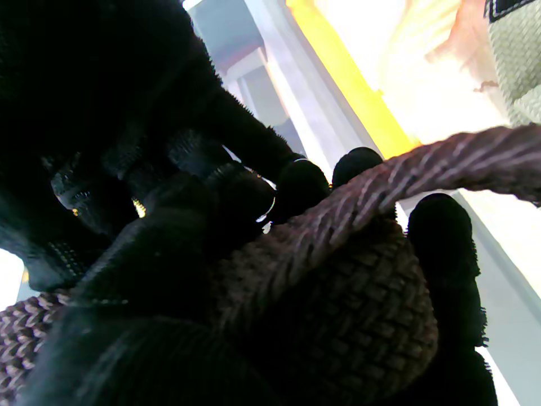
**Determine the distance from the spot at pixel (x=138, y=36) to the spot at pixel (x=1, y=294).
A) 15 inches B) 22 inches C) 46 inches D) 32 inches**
D

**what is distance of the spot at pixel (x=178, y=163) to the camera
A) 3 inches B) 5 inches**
B

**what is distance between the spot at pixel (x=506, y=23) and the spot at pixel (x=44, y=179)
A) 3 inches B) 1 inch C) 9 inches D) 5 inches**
C

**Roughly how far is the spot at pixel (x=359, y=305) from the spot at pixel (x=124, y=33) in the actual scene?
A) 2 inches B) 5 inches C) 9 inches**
B

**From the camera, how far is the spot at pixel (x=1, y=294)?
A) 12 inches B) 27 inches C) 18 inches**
B

